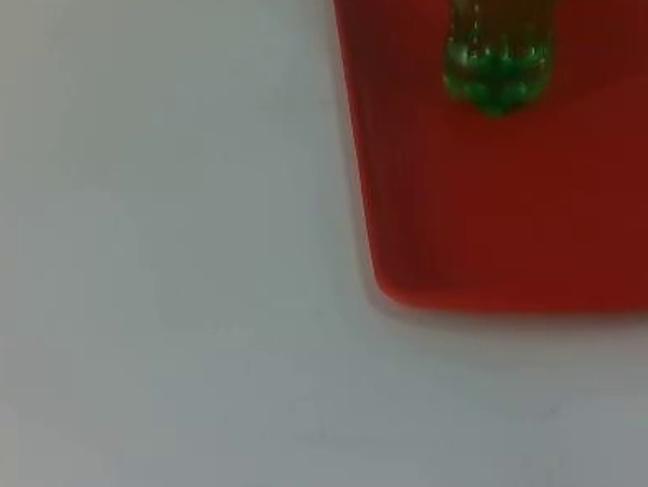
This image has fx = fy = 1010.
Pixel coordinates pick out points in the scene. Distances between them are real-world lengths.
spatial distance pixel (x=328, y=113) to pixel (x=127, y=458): 0.247 meters
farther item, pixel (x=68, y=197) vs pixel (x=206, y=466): Pixel (x=68, y=197)
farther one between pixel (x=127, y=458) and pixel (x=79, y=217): Pixel (x=79, y=217)
